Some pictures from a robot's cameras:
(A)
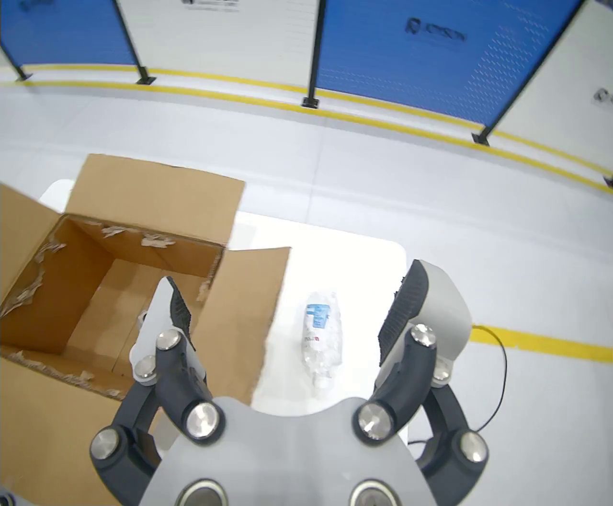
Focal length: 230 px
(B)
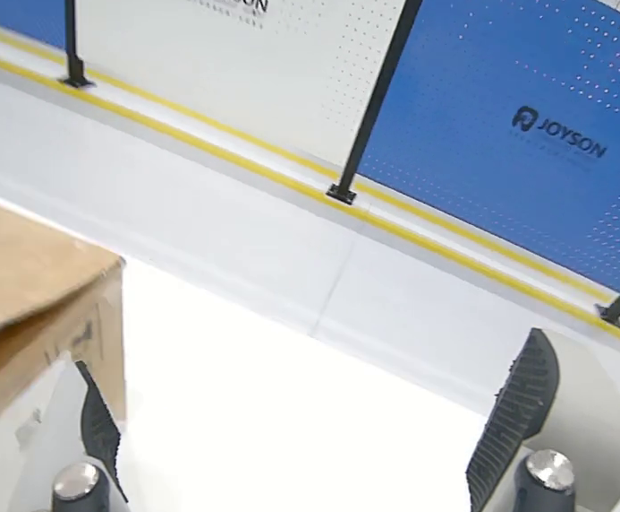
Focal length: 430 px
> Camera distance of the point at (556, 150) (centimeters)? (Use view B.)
about 184 cm
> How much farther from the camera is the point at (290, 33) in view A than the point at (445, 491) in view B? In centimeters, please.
117 cm
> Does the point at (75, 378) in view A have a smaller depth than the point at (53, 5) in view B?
yep
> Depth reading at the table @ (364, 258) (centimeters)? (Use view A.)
about 56 cm
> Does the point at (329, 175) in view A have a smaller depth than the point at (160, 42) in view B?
yep
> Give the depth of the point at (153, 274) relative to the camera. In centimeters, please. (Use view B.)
about 47 cm
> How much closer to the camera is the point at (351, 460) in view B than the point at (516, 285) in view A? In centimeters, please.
88 cm
